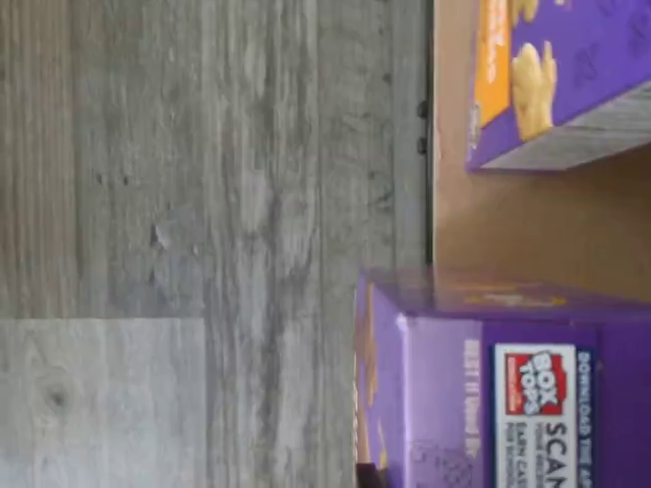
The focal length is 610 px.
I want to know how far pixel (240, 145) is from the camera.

I'd say 39.3 centimeters.

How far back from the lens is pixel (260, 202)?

The camera is 39.5 centimeters from pixel (260, 202).

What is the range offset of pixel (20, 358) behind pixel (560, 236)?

It's 7.1 centimeters farther away.

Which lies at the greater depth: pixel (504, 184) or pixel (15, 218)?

Pixel (15, 218), by depth.

